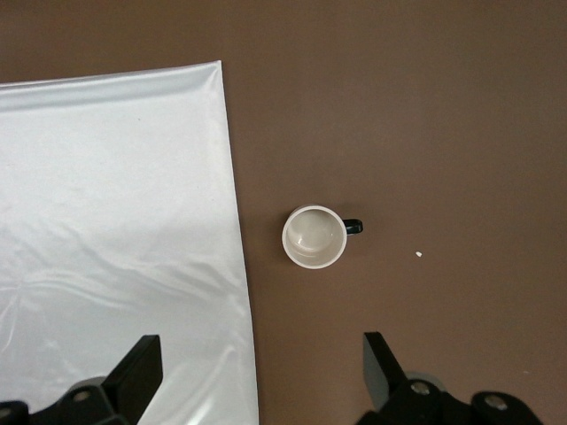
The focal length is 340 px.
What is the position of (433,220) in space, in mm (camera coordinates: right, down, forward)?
(253, 12, 584)

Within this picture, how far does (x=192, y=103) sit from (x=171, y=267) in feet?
0.94

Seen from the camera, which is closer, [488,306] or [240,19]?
[240,19]

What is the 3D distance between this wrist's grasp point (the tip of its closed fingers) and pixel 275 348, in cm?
48.9

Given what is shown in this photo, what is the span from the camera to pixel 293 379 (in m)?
0.62

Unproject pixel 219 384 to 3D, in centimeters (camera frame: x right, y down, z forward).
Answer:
(-12.2, 31.4, 62.5)

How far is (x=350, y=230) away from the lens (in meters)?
0.52

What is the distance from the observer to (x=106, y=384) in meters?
0.12

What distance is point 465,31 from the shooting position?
1.796 ft

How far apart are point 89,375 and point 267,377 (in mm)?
331

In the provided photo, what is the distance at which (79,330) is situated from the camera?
0.62m

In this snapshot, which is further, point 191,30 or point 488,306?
point 488,306

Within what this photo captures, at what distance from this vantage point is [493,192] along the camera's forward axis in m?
0.58

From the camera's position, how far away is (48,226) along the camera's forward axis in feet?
1.97

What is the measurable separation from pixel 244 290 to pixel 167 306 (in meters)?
0.14

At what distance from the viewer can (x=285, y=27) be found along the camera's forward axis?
21.77 inches

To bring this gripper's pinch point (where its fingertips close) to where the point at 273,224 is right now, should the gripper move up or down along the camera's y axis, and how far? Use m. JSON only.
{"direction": "up", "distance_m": 0.042}

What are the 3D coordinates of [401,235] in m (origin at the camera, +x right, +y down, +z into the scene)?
(0.200, 0.038, 0.589)

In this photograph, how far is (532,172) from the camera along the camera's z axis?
22.47 inches

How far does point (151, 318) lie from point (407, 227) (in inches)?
18.86

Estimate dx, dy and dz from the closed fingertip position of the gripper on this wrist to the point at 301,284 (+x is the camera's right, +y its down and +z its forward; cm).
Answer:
(3.9, 6.5, 43.9)

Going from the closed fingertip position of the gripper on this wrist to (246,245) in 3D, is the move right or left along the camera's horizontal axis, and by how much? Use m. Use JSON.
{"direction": "left", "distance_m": 0.057}

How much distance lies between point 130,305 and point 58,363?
7.10 inches

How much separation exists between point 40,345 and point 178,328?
261 millimetres
